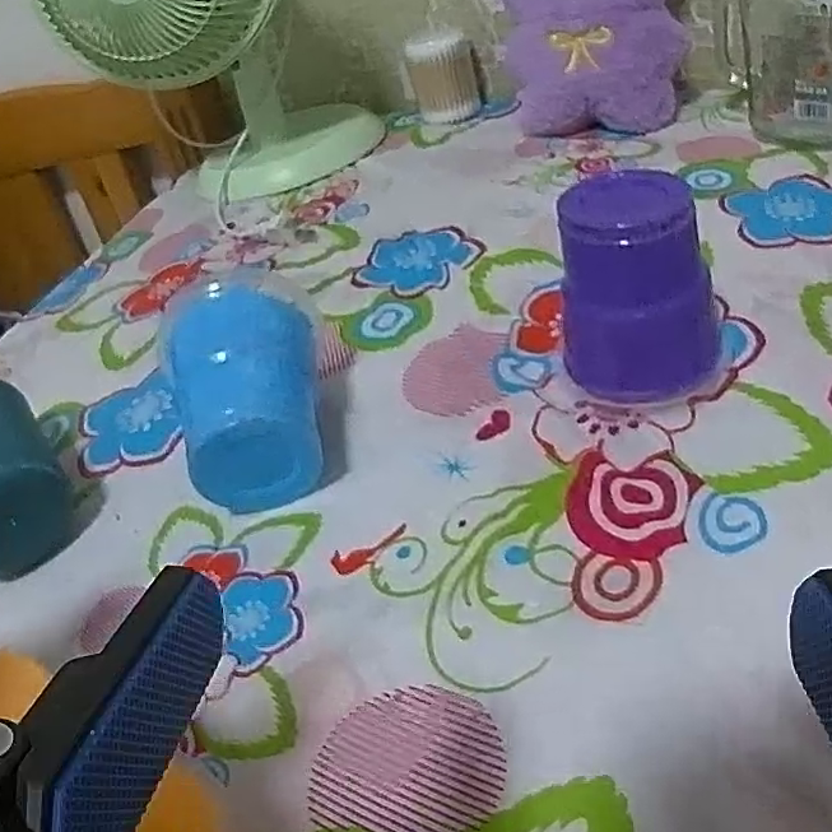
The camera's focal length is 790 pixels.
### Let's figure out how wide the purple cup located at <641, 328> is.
2.2 in

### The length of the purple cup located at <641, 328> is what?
3.6 in

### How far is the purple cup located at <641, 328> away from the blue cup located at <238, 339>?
6.2 in

